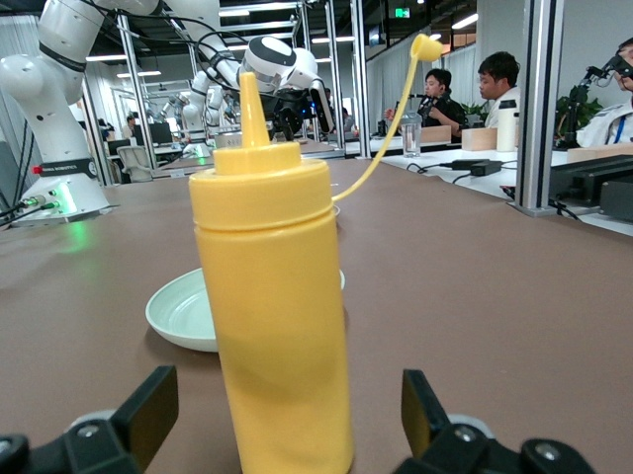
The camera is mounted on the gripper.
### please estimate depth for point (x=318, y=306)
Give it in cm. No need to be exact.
16

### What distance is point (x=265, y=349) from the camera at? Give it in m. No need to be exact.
0.16

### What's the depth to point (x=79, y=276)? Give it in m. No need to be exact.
0.55

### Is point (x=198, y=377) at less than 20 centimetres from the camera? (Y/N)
N

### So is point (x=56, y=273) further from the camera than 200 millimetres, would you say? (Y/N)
Y

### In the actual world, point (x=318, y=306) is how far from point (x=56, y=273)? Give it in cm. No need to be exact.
58

